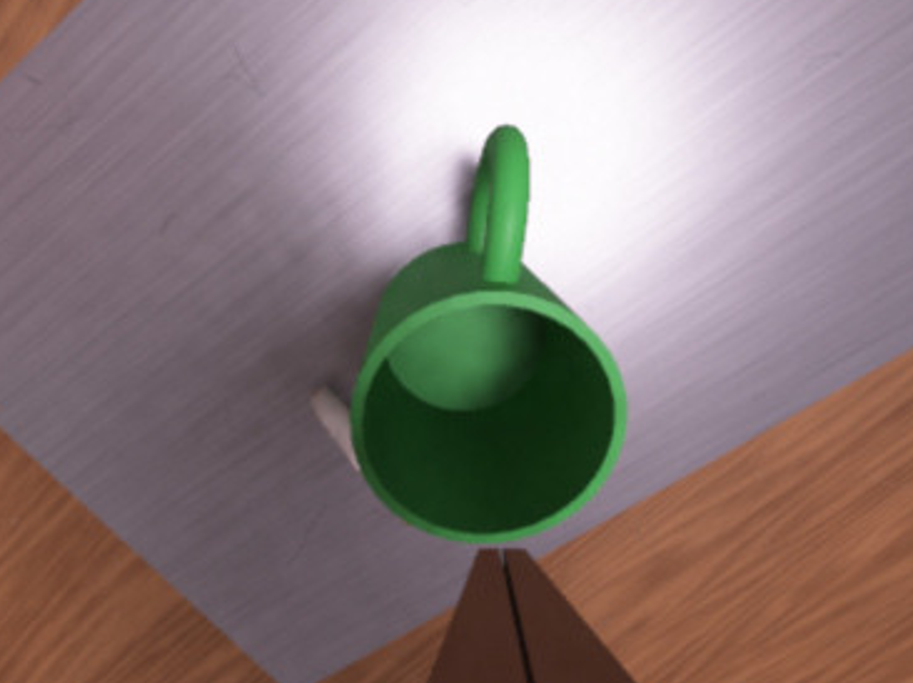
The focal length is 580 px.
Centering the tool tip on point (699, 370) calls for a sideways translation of 0.10 m right.
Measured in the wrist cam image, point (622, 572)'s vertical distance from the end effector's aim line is 0.12 m down.
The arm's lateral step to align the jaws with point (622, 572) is 0.08 m right.
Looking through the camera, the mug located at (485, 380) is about 0.23 m away.
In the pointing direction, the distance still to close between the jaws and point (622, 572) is 0.14 m.
